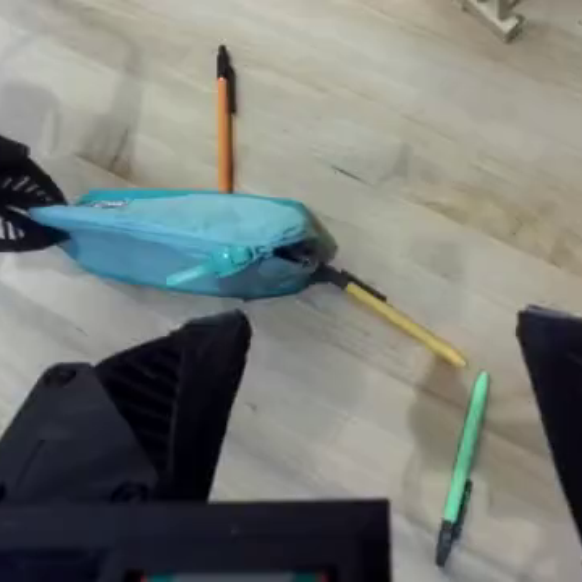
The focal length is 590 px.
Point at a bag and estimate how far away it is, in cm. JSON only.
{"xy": [209, 243], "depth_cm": 41.8}
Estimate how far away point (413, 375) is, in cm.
46.9
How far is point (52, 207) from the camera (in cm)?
44.8
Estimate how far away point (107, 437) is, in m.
0.124
